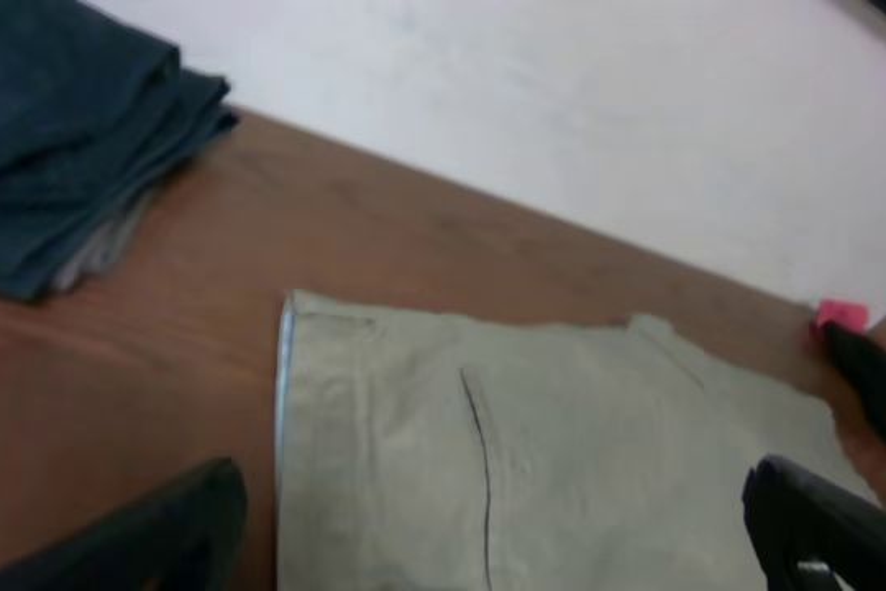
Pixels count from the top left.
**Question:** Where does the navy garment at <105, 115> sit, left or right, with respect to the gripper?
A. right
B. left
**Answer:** B. left

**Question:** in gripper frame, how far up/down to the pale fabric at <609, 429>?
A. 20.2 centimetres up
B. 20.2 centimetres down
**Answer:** B. 20.2 centimetres down

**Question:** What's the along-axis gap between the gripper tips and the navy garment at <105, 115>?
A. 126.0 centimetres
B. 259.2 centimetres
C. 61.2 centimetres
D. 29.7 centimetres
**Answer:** D. 29.7 centimetres

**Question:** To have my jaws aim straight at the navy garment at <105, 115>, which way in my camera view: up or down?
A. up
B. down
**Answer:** A. up

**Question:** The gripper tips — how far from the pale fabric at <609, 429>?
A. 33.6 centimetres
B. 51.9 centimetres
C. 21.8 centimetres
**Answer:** A. 33.6 centimetres

